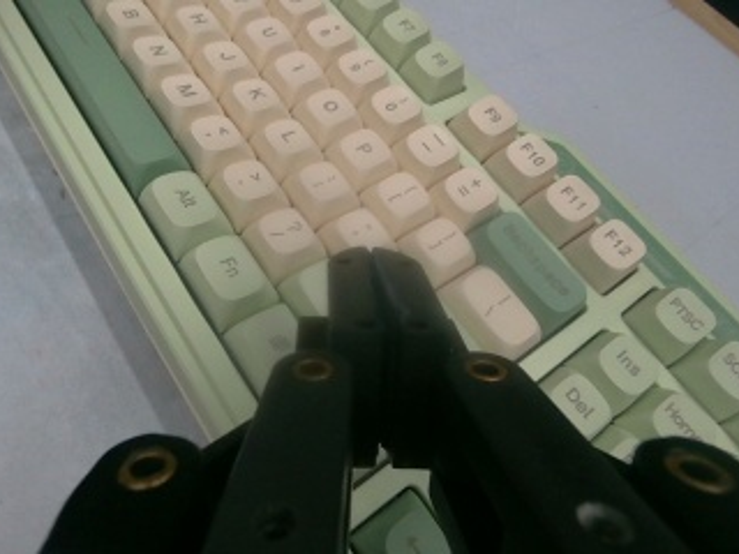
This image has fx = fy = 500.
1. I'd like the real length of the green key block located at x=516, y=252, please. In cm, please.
Based on the photo, the length of the green key block located at x=516, y=252 is estimated at 3.4 centimeters.
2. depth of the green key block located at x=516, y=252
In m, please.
The z-distance from the camera to the green key block located at x=516, y=252 is 0.142 meters.
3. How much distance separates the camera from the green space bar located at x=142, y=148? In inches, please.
The green space bar located at x=142, y=148 lies at roughly 5.4 inches from the camera.
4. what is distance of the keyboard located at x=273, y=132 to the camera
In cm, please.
Looking through the camera, the keyboard located at x=273, y=132 is about 15.0 centimeters away.
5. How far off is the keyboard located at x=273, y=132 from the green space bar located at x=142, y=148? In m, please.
The segment joining the green space bar located at x=142, y=148 and the keyboard located at x=273, y=132 has a length of 0.038 meters.
